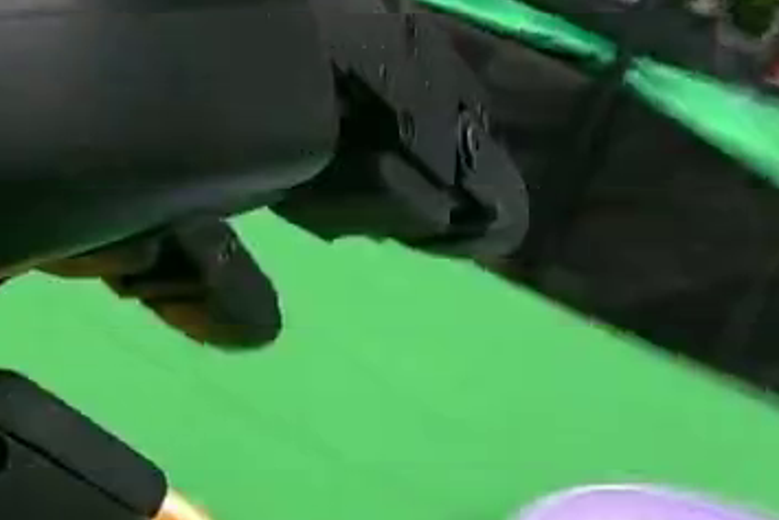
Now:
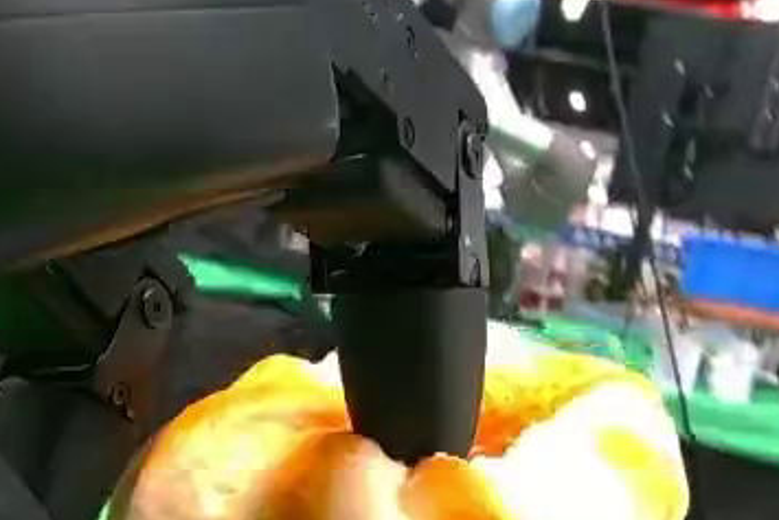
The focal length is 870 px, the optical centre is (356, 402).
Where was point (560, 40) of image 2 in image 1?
out of view
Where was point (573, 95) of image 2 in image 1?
out of view
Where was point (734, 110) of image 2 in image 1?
out of view
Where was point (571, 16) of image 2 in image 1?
out of view
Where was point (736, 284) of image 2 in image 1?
out of view
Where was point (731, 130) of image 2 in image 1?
out of view
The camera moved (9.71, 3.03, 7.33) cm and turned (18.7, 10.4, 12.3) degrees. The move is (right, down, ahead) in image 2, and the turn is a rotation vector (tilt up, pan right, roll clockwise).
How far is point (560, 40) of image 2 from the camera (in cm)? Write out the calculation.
In image 1: out of view, so can't triangulate
Depth by eye: about 533.0 cm
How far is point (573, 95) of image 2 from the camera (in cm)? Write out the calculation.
In image 1: out of view, so can't triangulate
Depth by eye: about 539.2 cm
